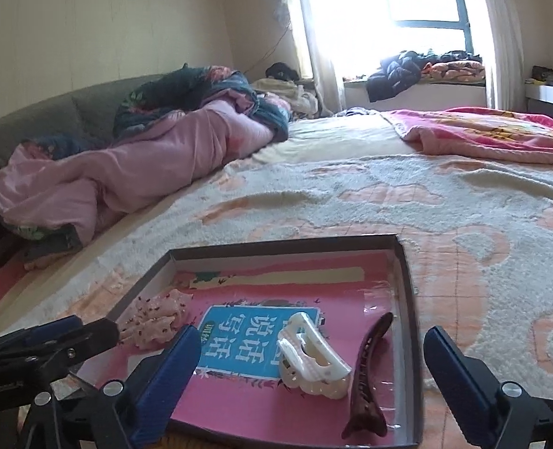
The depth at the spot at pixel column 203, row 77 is 49 in.
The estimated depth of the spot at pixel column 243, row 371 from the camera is 8 in.
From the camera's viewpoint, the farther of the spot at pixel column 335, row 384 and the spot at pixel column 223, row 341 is the spot at pixel column 223, row 341.
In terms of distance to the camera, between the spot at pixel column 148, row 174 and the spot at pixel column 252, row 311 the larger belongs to the spot at pixel column 148, row 174.
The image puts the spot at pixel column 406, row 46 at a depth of 96 in.
